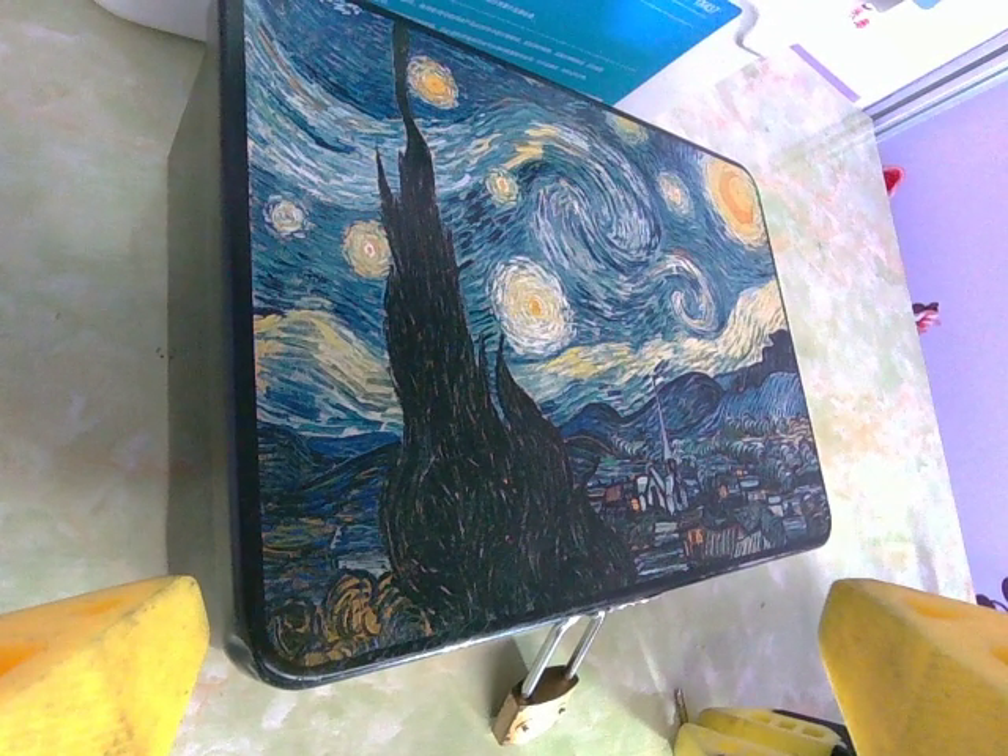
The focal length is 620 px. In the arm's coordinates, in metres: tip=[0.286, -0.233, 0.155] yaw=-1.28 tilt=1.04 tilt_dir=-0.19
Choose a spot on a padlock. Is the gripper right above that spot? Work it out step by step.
Padlock: at (533, 706)
Spot straight below the gripper: (357, 579)
Gap right in the image ≈ 0.103 m
Gap up in the image ≈ -0.039 m
Image right, in the arm's axes = (cos(yaw), sin(yaw)) = (cos(-1.28), sin(-1.28)) = (0.287, -0.958)
Image up, in the arm's axes = (-sin(yaw), cos(yaw)) = (0.958, 0.287)
Move = gap right · image right + gap up · image up = 0.103 · (0.287, -0.958) + (-0.039) · (0.958, 0.287) = (-0.008, -0.110) m
Goal = tip + move = (0.286, -0.233) + (-0.008, -0.110) = (0.278, -0.343) m
Distance to move = √((-0.008)² + (-0.110)²) = 0.110 m
Lined up (within 0.02 m)? 0.110 ≥ 0.02, so no
